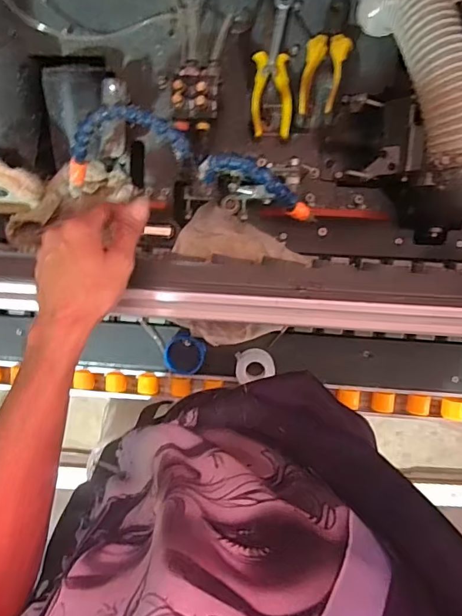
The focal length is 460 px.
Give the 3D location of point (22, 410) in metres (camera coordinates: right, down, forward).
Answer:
(-0.166, 0.081, 0.356)

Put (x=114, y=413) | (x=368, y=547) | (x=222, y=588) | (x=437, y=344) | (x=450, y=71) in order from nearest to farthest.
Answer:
(x=222, y=588) < (x=368, y=547) < (x=450, y=71) < (x=437, y=344) < (x=114, y=413)

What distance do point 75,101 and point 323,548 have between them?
52.5cm

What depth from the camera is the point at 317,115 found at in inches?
22.35

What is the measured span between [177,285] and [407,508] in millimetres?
278

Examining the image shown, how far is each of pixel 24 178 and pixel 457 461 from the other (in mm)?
1401

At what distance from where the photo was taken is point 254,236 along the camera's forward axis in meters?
0.579

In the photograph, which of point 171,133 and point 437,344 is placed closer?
point 171,133

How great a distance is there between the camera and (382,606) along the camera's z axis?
0.693 ft

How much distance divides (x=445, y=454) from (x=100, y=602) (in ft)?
4.584

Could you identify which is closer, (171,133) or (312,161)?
(171,133)

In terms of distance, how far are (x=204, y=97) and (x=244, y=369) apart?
0.318 m

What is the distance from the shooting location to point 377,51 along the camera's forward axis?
0.560 meters

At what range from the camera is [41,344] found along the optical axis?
0.373 meters

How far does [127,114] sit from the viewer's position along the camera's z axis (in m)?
0.440

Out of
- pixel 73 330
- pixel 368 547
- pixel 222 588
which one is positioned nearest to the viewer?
pixel 222 588

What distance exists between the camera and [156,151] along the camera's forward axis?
580 millimetres

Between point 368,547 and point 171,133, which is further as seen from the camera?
point 171,133

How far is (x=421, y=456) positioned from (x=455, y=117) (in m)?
1.202

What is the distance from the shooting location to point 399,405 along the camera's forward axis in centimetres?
61.6

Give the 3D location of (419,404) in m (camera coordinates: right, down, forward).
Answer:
(0.245, 0.125, 0.615)

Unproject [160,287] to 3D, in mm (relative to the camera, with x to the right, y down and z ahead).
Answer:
(-72, -21, 461)

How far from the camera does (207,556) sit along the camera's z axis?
0.231m
